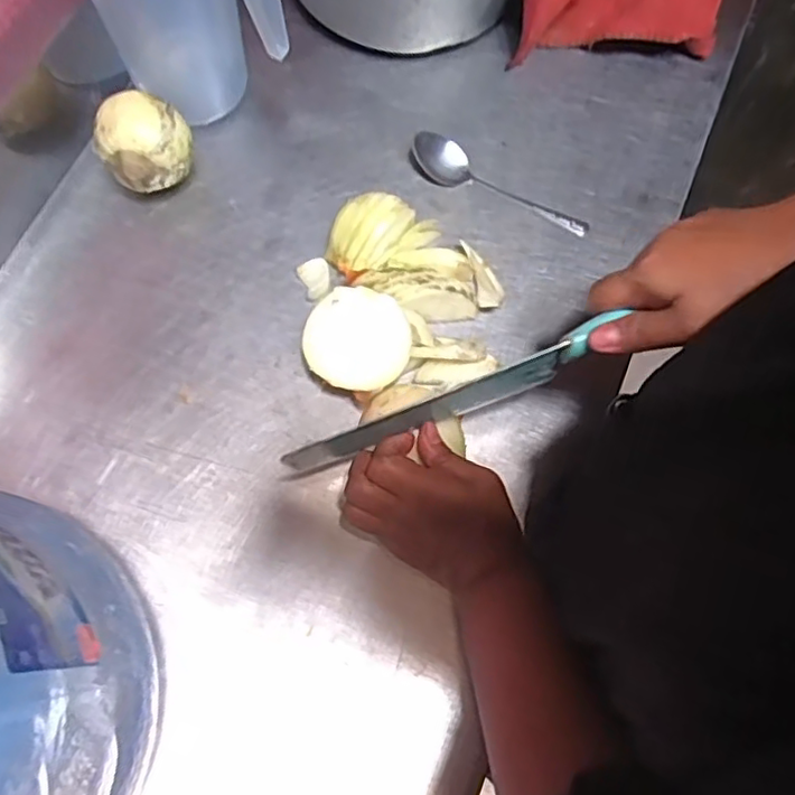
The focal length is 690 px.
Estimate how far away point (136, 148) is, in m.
0.499
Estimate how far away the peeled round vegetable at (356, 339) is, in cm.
49.8
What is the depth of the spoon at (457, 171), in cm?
56.0
